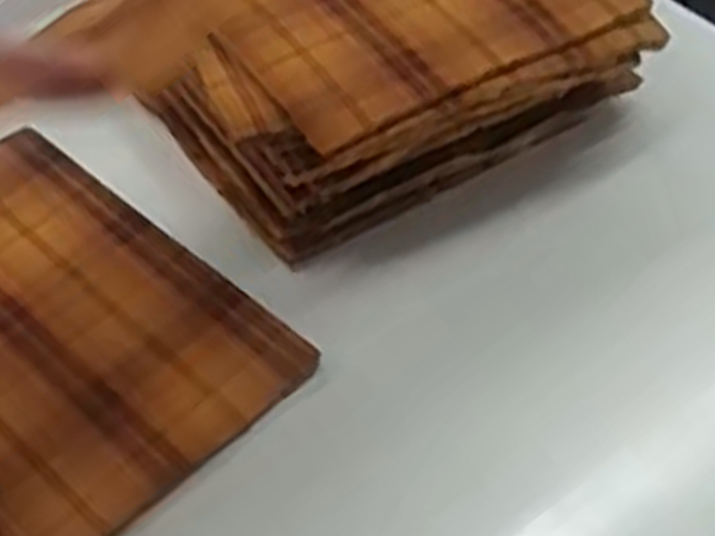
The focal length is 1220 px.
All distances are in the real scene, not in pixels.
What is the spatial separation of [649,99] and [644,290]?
0.12 m

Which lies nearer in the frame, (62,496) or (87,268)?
(62,496)

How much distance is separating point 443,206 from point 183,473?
0.17 m

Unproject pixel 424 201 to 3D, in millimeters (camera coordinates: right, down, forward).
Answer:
(29, -29, 538)

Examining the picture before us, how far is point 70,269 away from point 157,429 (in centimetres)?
8.9

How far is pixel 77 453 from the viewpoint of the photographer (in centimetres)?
43.7

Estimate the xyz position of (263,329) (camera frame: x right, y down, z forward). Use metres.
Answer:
(-0.037, 0.024, 0.476)

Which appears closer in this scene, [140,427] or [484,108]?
[140,427]

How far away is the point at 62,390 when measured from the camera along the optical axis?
45.4 centimetres

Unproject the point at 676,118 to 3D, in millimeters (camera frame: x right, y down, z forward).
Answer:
(150, -71, 585)

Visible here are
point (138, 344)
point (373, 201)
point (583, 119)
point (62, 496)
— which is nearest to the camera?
point (62, 496)

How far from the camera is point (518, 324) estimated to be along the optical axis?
0.49 metres

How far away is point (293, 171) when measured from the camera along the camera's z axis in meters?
0.48

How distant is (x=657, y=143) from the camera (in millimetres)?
576

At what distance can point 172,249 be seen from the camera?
0.51m

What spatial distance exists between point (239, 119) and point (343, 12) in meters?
0.07

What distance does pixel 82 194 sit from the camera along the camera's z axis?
0.52m

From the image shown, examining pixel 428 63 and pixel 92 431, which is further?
pixel 428 63

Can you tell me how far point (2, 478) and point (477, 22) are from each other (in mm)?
260

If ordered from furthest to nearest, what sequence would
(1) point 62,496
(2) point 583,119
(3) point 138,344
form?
(2) point 583,119, (3) point 138,344, (1) point 62,496

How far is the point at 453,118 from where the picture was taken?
0.50m

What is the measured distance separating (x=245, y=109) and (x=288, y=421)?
0.403ft

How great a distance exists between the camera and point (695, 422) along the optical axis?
0.47 meters
